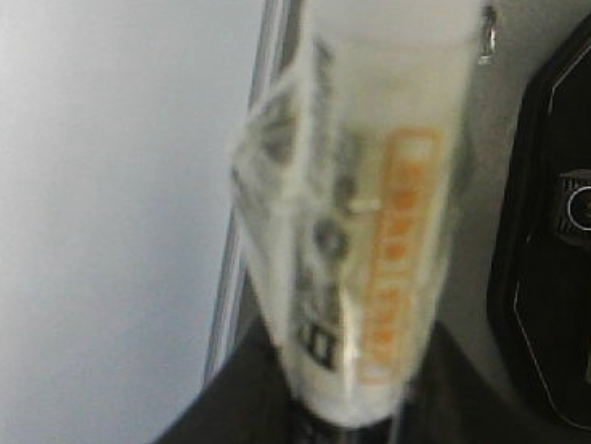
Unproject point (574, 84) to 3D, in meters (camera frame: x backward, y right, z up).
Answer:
(-0.916, 0.332, 0.164)

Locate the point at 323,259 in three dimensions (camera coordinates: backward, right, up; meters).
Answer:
(-0.083, 0.003, -0.004)

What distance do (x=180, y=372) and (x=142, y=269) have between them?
2.41 inches

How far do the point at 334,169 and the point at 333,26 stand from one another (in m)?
0.015

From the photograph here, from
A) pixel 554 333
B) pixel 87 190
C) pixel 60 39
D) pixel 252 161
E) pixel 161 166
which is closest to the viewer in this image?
pixel 252 161

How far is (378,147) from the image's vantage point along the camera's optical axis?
7.1 centimetres

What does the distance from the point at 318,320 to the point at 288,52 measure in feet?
1.061

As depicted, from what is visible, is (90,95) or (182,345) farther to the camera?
(182,345)

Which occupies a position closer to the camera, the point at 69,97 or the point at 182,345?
the point at 69,97

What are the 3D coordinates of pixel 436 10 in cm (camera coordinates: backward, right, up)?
(-6.3, 1.1, 1.7)

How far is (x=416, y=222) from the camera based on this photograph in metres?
0.078

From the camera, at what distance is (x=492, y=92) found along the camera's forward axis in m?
1.035

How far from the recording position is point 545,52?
1.026 meters

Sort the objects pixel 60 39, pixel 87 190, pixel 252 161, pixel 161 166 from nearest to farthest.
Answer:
pixel 252 161, pixel 60 39, pixel 87 190, pixel 161 166

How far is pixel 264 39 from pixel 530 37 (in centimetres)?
73.8

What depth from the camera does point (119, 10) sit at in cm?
31.7

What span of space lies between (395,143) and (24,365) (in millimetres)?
273

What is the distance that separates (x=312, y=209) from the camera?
0.080m

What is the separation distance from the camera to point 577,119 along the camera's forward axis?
90.1 centimetres

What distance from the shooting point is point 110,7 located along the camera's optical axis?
312 millimetres

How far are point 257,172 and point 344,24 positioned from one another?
0.028 meters

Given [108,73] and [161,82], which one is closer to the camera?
[108,73]

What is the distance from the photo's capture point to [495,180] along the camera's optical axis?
1041 millimetres
